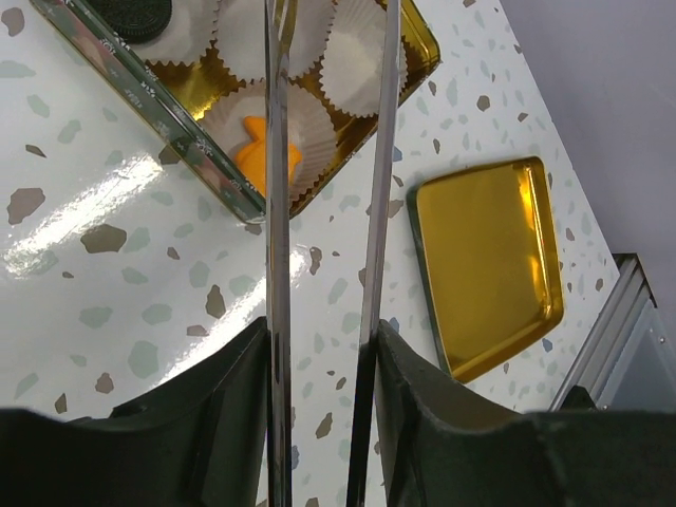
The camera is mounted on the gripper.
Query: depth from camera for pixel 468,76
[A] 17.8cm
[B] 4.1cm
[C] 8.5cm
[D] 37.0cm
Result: D
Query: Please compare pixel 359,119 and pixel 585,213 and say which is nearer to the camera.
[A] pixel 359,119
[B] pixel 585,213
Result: A
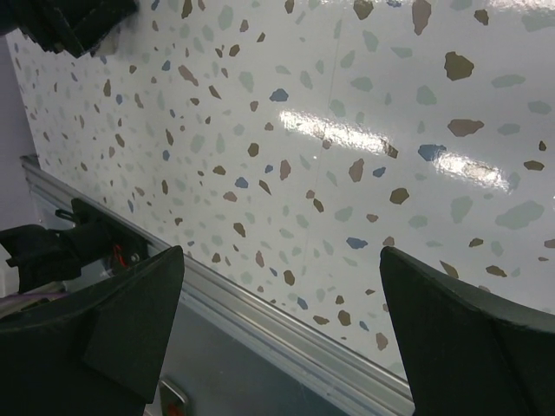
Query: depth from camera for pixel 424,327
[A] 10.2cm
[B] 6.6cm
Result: A
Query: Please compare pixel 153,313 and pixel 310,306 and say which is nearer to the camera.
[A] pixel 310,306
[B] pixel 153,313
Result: B
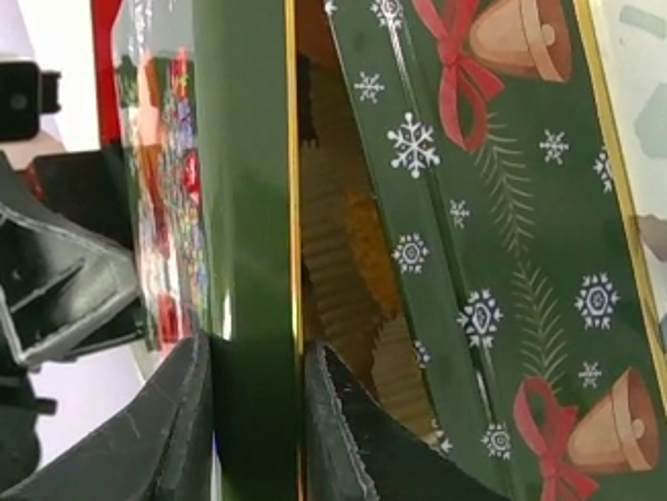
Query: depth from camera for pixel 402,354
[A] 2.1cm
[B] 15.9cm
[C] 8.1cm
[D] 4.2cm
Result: B
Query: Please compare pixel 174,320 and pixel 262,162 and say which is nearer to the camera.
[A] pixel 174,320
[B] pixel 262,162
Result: B
